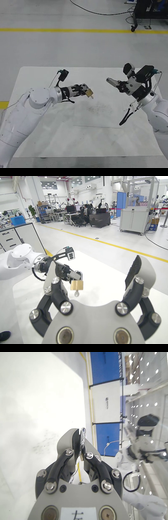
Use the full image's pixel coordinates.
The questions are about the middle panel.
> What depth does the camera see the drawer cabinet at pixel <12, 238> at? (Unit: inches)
~66.8 inches
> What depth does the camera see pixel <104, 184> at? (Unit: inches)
~215.1 inches
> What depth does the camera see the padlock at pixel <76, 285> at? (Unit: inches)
~10.3 inches
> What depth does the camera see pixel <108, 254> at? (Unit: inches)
~75.3 inches
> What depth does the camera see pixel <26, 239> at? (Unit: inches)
~73.7 inches
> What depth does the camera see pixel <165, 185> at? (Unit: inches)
~137.2 inches
